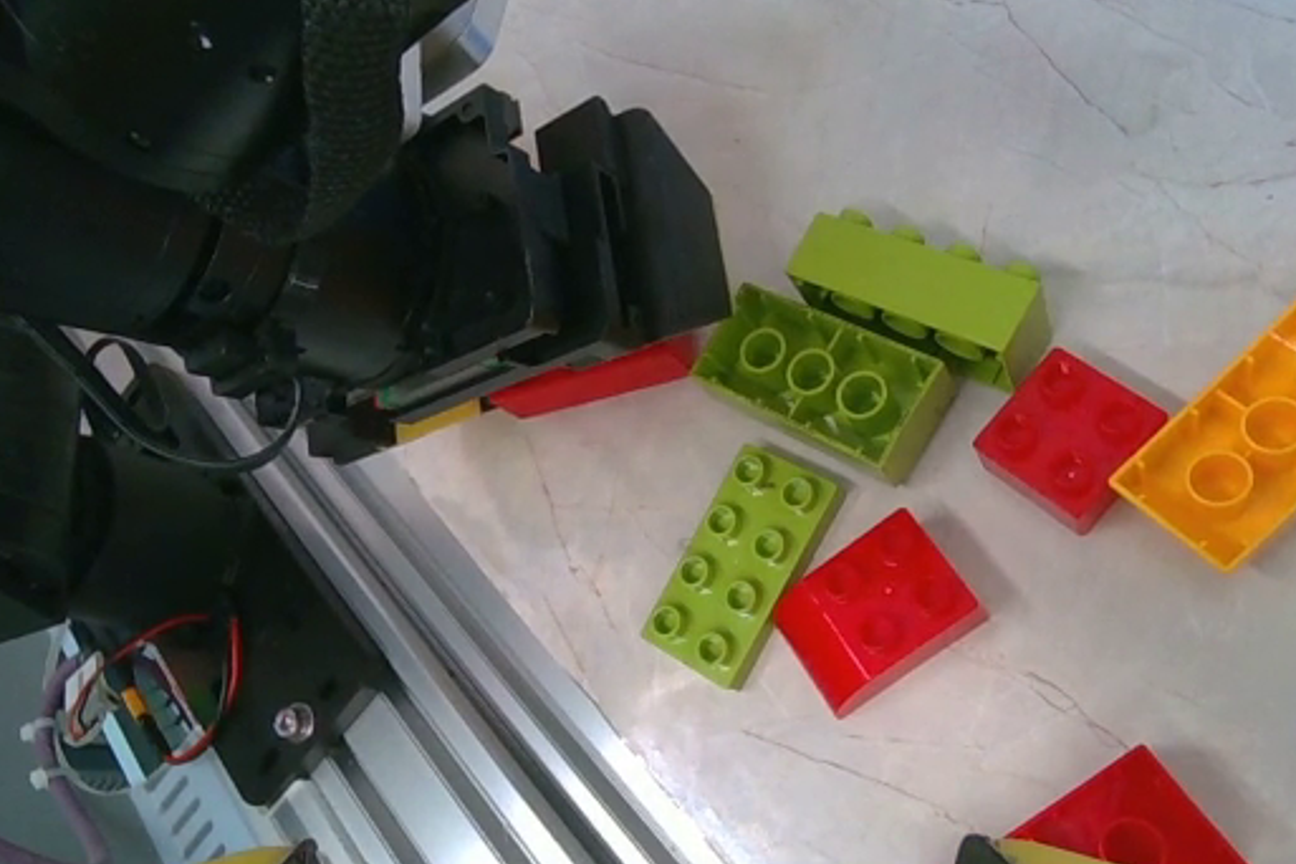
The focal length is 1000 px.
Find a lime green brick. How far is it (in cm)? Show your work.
Position in the image: (948, 304)
Edges: (800, 249), (1049, 339)
Apparent size = √((1049 − 800)² + (339 − 249)²) = 265 px
True size ≈ 6.8 cm
Depth = focal length × true size ÷ apparent size = 1000 × 6.8 ÷ 265 = 25.7 cm
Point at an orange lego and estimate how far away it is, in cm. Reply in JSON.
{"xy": [1246, 456], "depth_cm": 21.7}
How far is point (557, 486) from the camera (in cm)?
32.2
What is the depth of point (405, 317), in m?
0.223
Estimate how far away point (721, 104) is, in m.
0.329
